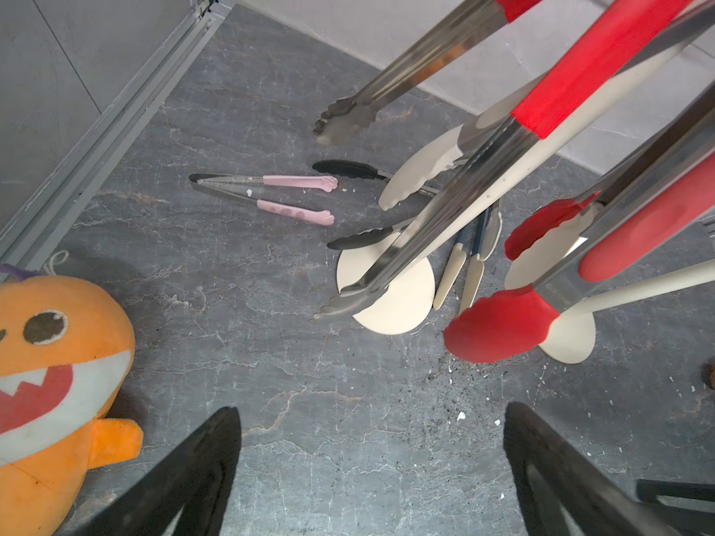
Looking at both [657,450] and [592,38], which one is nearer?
[592,38]

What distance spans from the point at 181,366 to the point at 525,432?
1.073 feet

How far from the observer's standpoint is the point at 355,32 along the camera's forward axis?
1.751 feet

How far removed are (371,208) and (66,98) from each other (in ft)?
1.320

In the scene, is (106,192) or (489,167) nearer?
(489,167)

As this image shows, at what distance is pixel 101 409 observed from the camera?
0.837 feet

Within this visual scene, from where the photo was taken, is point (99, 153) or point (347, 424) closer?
point (347, 424)

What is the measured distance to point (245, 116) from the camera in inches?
17.20

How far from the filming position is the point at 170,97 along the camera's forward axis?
0.417 m

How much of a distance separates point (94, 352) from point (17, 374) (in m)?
0.038

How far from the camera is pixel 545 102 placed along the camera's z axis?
100mm

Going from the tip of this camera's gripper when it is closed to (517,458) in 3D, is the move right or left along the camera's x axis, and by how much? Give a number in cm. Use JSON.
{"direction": "right", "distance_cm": 4.3}

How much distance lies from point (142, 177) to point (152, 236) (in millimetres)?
77

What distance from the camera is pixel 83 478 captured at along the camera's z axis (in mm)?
250

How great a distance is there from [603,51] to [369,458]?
0.357m

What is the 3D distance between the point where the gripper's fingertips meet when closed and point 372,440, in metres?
0.272

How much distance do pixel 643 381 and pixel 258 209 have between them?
0.629 meters

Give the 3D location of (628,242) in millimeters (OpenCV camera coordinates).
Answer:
(104, -9, 109)

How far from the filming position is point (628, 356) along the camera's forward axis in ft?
1.527

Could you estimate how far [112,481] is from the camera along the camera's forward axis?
27.8 cm

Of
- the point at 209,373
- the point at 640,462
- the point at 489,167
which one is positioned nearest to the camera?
the point at 489,167

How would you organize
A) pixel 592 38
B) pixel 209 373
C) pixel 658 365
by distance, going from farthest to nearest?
1. pixel 658 365
2. pixel 209 373
3. pixel 592 38

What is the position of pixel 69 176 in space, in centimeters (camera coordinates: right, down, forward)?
(-36.1, -10.9, 39.1)

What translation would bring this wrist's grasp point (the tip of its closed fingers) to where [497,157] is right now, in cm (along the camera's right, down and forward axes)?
(5.2, -8.9, 2.0)

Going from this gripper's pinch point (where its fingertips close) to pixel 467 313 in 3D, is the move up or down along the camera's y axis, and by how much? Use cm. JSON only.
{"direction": "up", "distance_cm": 2.2}

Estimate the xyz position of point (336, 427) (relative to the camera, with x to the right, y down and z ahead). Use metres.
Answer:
(-0.021, 0.160, 0.331)

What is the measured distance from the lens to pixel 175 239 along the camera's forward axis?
35.6 cm
